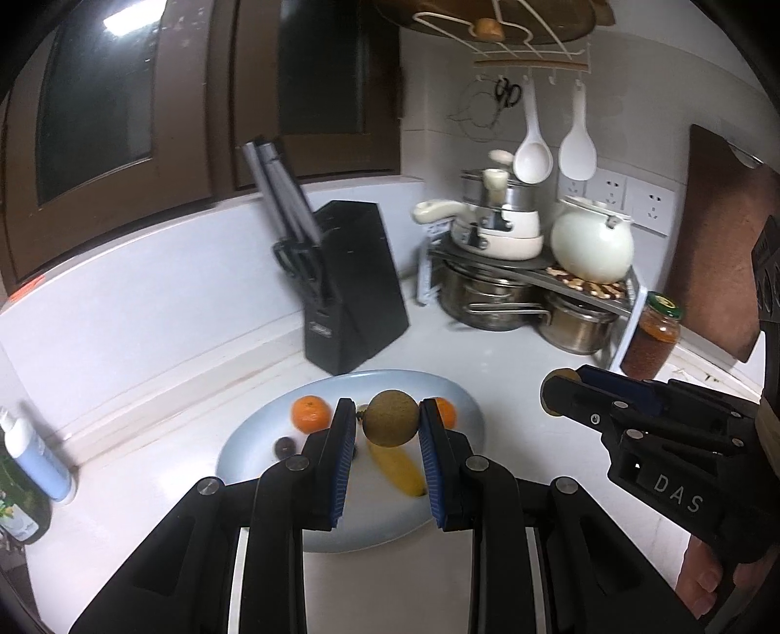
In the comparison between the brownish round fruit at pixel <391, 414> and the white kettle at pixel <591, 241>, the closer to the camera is the brownish round fruit.
